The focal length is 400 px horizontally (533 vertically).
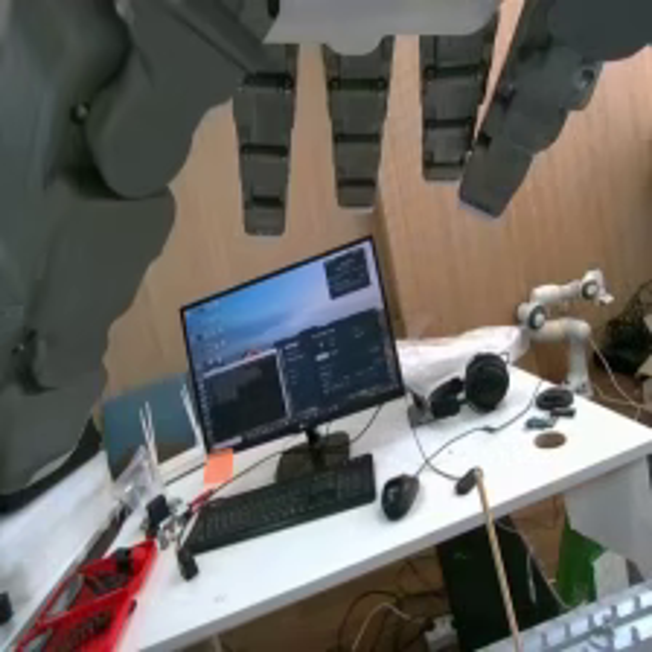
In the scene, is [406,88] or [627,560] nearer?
[627,560]

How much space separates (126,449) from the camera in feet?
8.230

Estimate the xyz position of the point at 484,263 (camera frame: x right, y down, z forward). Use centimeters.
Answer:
(103.2, -31.0, 266.0)

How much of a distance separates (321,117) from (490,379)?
7.138 feet

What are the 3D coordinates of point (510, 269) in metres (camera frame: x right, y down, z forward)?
(1.227, -0.285, 2.700)

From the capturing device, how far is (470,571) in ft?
3.210

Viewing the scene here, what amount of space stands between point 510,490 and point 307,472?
48.2 centimetres

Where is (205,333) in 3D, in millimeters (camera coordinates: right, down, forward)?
(-343, 17, 1096)

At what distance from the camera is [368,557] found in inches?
27.48

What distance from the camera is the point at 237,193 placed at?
9.060 feet

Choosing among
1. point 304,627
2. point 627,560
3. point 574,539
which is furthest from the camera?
point 304,627

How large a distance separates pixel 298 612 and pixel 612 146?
302.4 cm

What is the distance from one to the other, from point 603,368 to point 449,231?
1466 mm

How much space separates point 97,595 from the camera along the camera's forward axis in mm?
845

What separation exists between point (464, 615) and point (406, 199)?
200.2 centimetres

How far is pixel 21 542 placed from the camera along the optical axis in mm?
944

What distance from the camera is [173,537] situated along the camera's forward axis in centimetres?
98.2

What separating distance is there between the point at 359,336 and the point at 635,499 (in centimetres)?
62.6

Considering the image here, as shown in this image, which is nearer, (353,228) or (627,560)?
(627,560)

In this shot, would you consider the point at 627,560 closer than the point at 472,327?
Yes

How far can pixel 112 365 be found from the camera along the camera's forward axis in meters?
2.777

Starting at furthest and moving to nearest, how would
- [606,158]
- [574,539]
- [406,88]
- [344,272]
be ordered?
[606,158] → [406,88] → [574,539] → [344,272]

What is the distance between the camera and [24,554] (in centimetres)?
94.5
